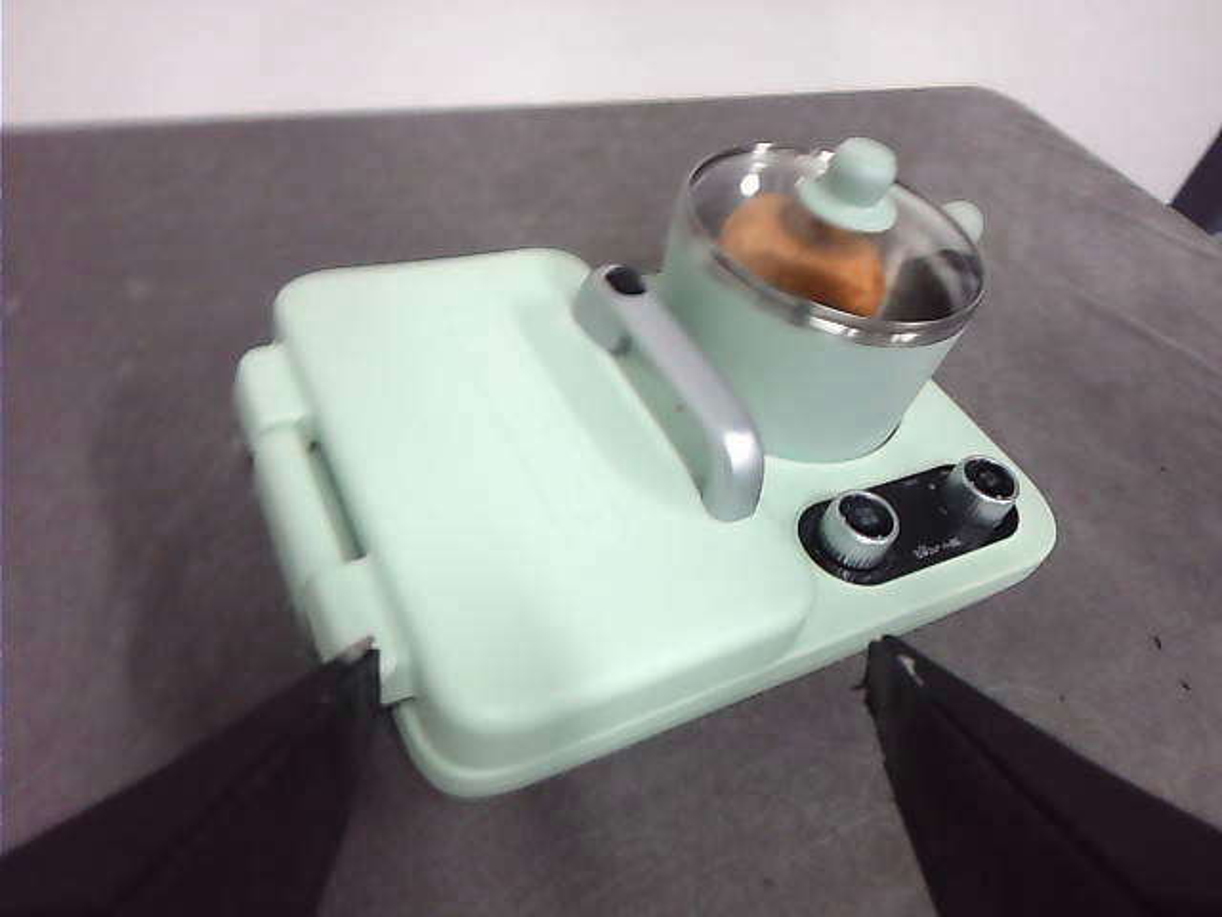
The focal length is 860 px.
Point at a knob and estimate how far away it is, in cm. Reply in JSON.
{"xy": [860, 526], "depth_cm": 39.8}
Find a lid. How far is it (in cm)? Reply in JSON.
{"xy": [833, 247], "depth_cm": 42.6}
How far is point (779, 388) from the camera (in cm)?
40.8
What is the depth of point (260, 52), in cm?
64.0
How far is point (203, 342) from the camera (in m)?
0.492
